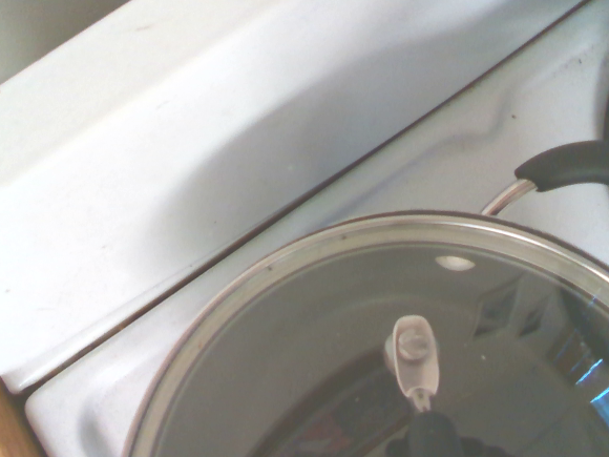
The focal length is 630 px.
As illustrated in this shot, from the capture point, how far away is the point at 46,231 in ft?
0.661

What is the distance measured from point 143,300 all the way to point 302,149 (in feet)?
0.311

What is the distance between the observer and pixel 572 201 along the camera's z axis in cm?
28.6

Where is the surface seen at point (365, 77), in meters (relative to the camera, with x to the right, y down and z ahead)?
(0.023, -0.057, 0.238)

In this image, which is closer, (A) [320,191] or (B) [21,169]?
(B) [21,169]

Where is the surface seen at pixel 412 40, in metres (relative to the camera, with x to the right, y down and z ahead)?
(0.040, -0.070, 0.238)

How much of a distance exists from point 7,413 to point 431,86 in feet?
0.729

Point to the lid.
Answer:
(306,369)

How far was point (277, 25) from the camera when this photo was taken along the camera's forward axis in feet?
0.639

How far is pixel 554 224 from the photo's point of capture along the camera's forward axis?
11.20 inches

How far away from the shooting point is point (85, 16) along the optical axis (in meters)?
0.308

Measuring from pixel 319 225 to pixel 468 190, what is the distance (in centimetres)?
6.9

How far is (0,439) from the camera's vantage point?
251mm

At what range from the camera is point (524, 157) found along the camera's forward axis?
29.1cm

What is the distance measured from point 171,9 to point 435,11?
97 mm

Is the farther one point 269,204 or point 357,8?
point 269,204

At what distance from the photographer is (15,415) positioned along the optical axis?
0.873ft
